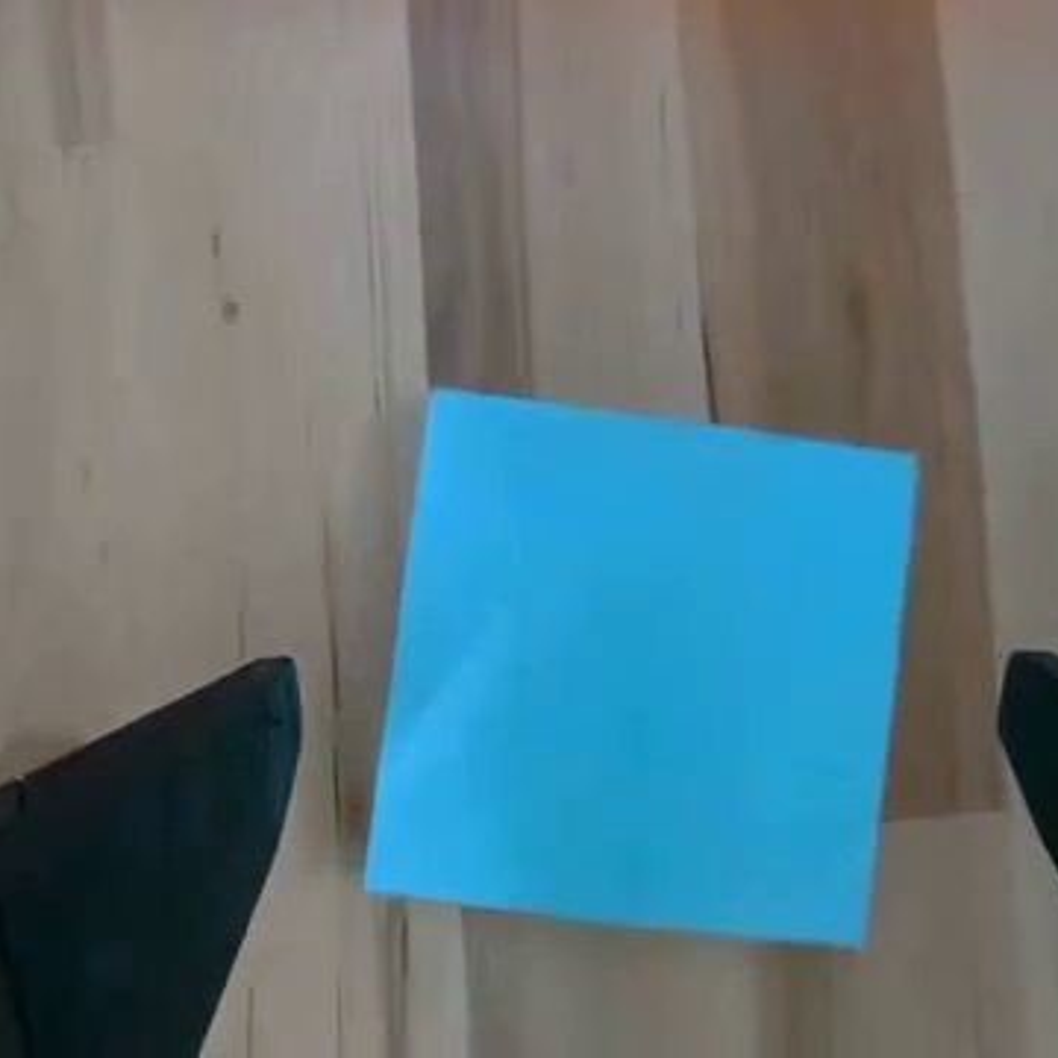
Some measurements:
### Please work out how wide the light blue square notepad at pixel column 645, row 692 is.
roughly 7.5 centimeters

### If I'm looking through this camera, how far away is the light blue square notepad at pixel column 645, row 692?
roughly 13.8 centimeters

